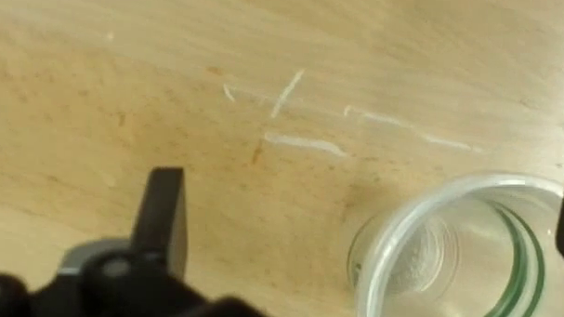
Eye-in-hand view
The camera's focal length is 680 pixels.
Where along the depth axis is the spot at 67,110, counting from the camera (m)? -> 0.321 meters from the camera.
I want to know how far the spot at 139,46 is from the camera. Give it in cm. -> It's roughly 32.5 centimeters from the lens.
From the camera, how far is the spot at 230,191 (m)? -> 0.337 meters, roughly.
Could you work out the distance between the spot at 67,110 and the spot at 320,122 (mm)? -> My estimate is 123 millimeters.
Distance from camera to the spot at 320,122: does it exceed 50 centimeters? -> no
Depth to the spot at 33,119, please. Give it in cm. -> About 31.9 centimeters from the camera.
